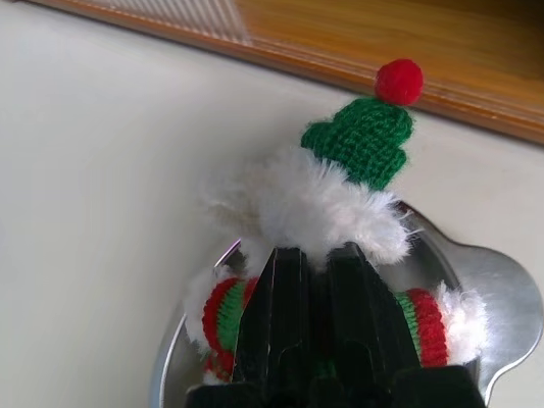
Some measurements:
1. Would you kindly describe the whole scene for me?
A black gripper reaches in from the bottom of the view over a plush or knitted item with white fluff, a green knitted top with a red pompom, and red and green striped parts. The item rests on a shiny metal dish with a rounded handle, which sits on a pale surface. A brown wooden edge runs along the top of the view.
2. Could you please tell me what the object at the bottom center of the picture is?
A black gripper
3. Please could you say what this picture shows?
It shows a black gripper over a fluffy, festive-looking knitted item in a metal dish on a pale surface, with brown wood behind.
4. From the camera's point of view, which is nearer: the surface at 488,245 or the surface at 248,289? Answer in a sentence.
That would be the surface at 248,289.
